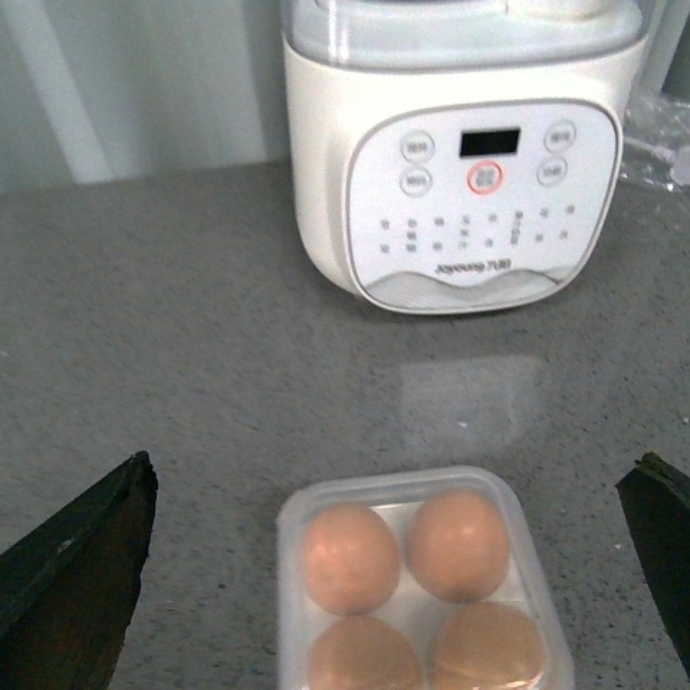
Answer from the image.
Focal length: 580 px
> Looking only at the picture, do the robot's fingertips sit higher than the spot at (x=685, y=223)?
No.
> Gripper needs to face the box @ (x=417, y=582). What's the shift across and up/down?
In the plane perpendicular to the gripper's axis, the tool must move to align with the box @ (x=417, y=582) by 0.9 inches right and 4.6 inches down.
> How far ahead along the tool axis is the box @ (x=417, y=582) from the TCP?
Along where the gripper points, the separation between its tips and the box @ (x=417, y=582) is 2.7 inches.
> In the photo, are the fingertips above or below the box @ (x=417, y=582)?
The fingertips appear above the box @ (x=417, y=582) in the photo.
